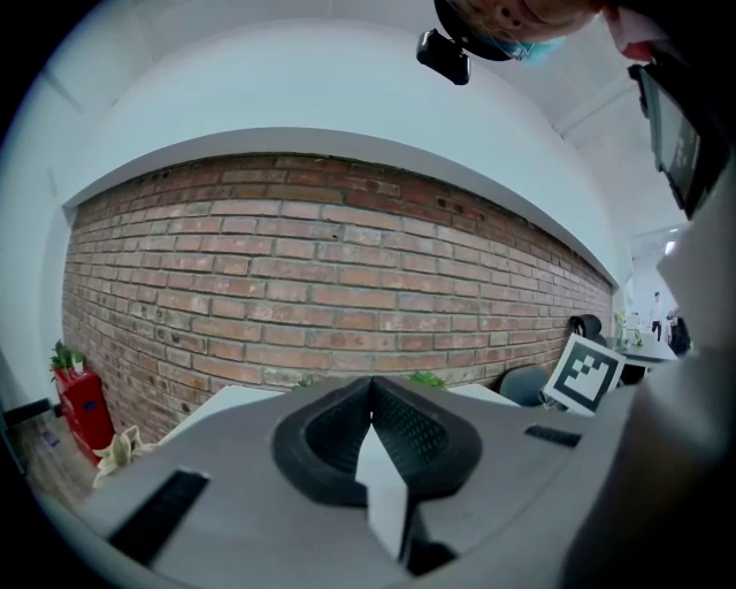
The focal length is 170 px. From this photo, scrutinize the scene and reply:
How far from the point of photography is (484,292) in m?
0.547

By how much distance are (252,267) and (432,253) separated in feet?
1.713

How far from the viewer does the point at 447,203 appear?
1.765 feet

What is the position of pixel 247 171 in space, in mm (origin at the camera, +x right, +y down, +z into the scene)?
(-384, -384, 414)

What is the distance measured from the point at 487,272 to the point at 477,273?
0.048 metres

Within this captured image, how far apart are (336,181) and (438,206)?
34.3 cm

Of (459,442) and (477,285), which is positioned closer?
(459,442)

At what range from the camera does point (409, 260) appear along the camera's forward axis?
1.629 ft

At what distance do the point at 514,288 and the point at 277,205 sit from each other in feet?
2.932

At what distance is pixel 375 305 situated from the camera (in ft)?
1.534

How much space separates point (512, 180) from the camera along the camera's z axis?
17.59 inches

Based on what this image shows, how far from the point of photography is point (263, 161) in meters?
0.424

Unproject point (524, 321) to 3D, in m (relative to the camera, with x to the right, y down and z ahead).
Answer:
(0.662, 0.120, 0.591)

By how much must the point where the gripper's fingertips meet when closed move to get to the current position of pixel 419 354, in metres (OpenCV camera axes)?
(0.138, 0.128, 0.375)

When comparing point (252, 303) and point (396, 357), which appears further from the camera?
point (396, 357)

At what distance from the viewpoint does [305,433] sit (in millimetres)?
47

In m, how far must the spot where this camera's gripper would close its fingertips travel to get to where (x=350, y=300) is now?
0.353

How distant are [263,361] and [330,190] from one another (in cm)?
51.7

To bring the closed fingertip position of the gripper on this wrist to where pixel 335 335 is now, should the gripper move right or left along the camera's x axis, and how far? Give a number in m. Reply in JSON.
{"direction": "left", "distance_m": 0.098}

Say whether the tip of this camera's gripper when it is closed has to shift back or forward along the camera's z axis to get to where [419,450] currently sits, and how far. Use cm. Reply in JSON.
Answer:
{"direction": "back", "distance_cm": 5.2}

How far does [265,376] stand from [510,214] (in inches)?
42.91

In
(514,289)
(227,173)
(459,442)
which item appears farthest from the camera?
(514,289)

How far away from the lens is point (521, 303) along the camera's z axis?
0.589 m

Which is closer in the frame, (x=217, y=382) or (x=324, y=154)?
(x=217, y=382)

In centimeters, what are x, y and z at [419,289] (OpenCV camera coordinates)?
(14.5, -1.2, 49.6)

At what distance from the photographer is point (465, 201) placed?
0.555 m

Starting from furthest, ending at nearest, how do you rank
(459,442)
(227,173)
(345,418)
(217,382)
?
(227,173) → (217,382) → (345,418) → (459,442)
